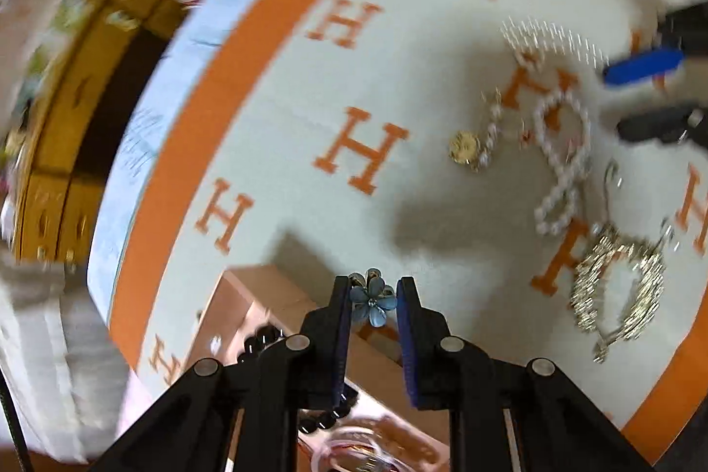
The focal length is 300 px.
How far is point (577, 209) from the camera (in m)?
0.140
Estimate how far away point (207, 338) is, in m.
0.157
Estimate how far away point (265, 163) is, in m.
0.198
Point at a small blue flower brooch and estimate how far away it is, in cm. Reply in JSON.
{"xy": [371, 297], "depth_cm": 12.1}
